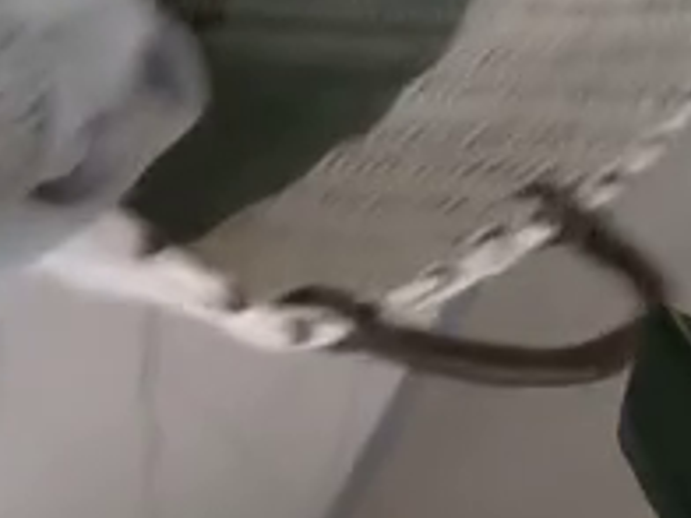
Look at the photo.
estimated depth of the surface at (579, 308) ... 114.8 cm
greater camera distance (the surface at (297, 435), the surface at (89, 354)) ... the surface at (297, 435)
the surface at (290, 47) depth estimate ... 65.6 cm
depth reading for the surface at (153, 456) ... 95.2 cm
estimated depth of the surface at (565, 283) ... 116.3 cm
Distance (the surface at (579, 308), the surface at (297, 435)) ... 29.5 cm
